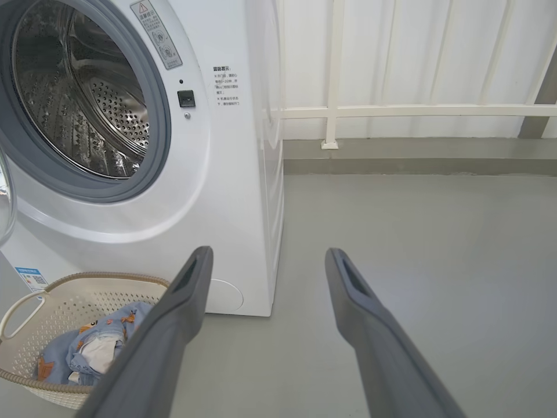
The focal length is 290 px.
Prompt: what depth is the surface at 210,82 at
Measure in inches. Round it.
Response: 13 inches

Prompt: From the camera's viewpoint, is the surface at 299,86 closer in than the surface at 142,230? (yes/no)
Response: no

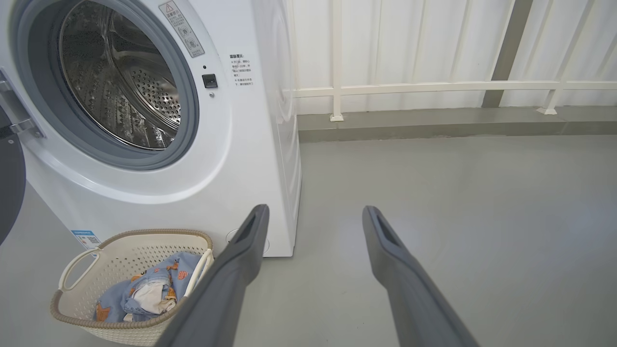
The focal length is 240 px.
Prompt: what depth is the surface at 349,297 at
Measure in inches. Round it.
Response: 20 inches

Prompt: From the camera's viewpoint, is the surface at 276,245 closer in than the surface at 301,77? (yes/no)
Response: yes

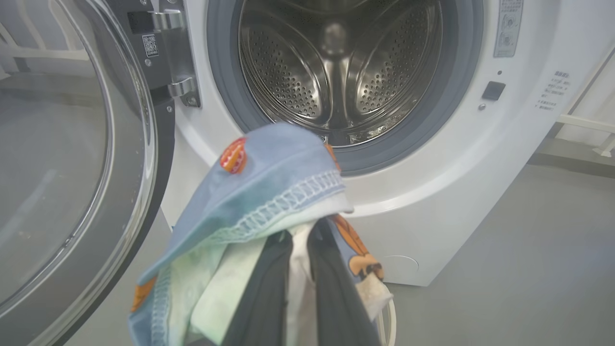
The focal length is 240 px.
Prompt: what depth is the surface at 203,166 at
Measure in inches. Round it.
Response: 14 inches

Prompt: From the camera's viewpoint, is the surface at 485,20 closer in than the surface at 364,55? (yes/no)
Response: yes

